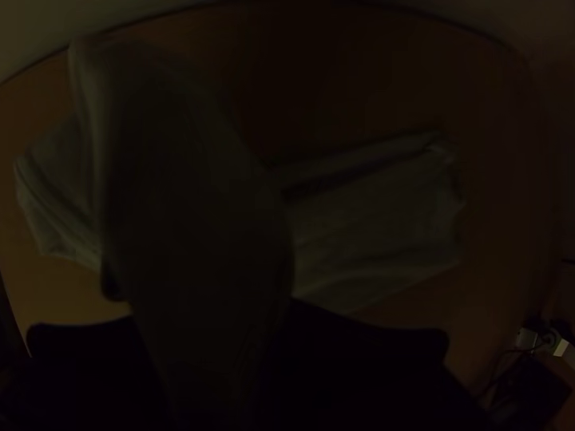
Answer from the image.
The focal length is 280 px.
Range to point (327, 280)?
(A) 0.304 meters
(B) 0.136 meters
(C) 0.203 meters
(A)
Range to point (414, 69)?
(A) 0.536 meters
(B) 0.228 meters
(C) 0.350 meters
(C)
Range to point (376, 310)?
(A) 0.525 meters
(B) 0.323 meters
(B)
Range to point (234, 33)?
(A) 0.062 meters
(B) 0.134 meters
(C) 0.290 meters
(C)
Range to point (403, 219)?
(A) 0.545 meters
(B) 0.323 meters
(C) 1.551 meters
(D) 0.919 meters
(B)
